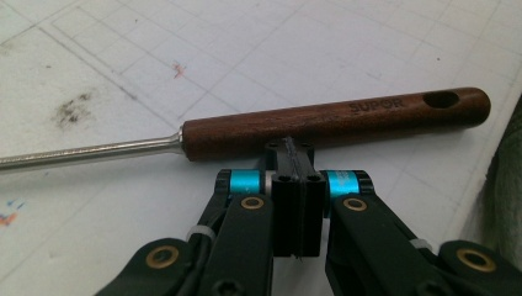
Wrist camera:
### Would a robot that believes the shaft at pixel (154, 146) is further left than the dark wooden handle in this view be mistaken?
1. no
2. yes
1. no

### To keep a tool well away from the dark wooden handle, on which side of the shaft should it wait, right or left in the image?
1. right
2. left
2. left

